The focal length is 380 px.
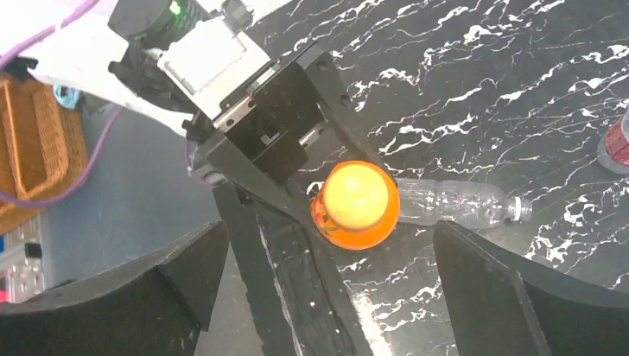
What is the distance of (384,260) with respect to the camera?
0.516 m

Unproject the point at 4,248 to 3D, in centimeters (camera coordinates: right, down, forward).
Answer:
(-64.0, 14.6, 80.3)

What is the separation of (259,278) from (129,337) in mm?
522

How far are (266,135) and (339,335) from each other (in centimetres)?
36.0

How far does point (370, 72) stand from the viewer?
1.899ft

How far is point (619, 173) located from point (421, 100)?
262 millimetres

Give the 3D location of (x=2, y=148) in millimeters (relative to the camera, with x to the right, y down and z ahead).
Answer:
(-652, -62, 812)

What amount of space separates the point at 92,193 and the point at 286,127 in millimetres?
651

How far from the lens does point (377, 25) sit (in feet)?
1.933

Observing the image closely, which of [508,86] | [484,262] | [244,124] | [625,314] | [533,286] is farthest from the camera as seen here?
[508,86]

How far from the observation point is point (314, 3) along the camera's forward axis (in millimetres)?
643

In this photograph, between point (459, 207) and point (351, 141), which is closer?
point (351, 141)

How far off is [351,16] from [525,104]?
11.99 inches

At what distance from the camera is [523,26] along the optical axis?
0.500 metres

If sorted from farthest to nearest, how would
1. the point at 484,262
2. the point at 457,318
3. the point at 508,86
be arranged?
1. the point at 508,86
2. the point at 457,318
3. the point at 484,262

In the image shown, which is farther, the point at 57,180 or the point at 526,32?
the point at 57,180

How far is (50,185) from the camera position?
0.722 metres

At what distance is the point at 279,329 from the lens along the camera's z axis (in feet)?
1.827

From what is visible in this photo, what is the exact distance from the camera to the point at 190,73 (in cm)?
22.9

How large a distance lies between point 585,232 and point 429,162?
0.205 m

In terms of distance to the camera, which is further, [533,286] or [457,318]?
[457,318]

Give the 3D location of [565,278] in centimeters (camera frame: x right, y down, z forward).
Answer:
(5.7, 2.3, 8.1)

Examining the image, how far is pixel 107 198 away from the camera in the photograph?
74.8 cm
